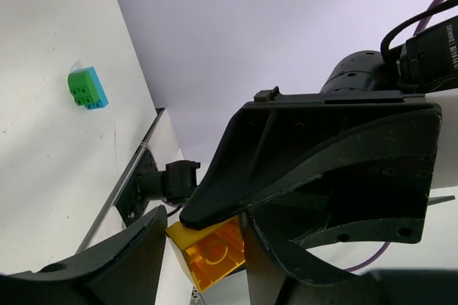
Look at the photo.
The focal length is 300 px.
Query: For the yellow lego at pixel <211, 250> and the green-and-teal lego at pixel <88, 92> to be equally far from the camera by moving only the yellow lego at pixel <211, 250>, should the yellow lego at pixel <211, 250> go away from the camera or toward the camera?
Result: away from the camera
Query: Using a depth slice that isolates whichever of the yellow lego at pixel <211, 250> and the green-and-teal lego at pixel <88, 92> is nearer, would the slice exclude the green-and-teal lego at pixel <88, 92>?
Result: yes
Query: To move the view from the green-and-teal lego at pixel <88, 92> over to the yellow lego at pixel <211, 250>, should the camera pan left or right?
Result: right
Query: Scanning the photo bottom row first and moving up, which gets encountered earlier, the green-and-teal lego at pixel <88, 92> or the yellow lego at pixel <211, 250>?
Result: the yellow lego
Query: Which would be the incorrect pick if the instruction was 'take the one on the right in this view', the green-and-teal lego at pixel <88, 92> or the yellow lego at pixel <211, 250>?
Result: the green-and-teal lego
